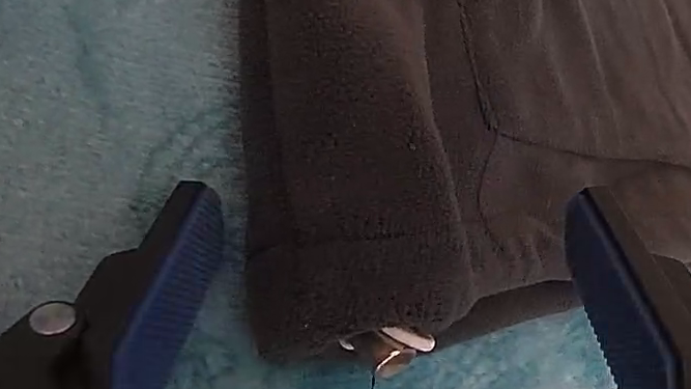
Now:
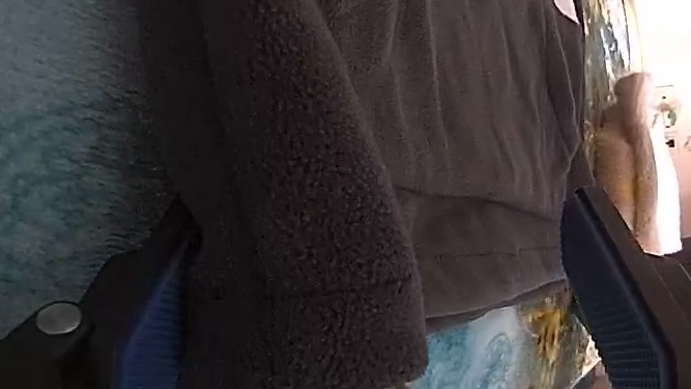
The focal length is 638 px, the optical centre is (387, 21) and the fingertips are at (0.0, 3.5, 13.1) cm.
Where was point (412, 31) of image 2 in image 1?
[562, 7]
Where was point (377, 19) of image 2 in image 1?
out of view
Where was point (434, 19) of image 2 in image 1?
out of view
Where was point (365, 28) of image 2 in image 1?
[510, 7]
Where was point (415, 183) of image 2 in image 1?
[584, 147]
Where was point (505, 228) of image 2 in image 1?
[687, 191]
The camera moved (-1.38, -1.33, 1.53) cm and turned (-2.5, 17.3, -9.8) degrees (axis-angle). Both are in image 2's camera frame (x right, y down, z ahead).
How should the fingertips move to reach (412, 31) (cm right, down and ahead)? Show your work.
Match in image 1: (562, 7)
Lens distortion: too large to triangulate
Estimated depth ~ 19.8 cm
Right of the camera = (x - centre x) * depth / focal length = (412 - 387) * 19.8 / 638 = 0.8 cm
Down from the camera = (y - centre y) * depth / focal length = (31 - 21) * 19.8 / 638 = 0.3 cm
Offset = (right, down, depth) - fingertips = (0.8, 0.3, 19.8) - (0.0, 3.5, 13.1) = (0.8, -3.2, 6.7) cm
Between the fingers? no
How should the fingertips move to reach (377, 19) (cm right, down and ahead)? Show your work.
Match in image 1: out of view, so can't triangulate
Estimated depth ~ 17.8 cm
Right of the camera = (x - centre x) * depth / focal length = (377 - 387) * 17.8 / 638 = -0.3 cm
Down from the camera = (y - centre y) * depth / focal length = (19 - 21) * 17.8 / 638 = -0.1 cm
Offset = (right, down, depth) - fingertips = (-0.3, -0.1, 17.8) - (0.0, 3.5, 13.1) = (-0.3, -3.6, 4.7) cm
Between the fingers? no
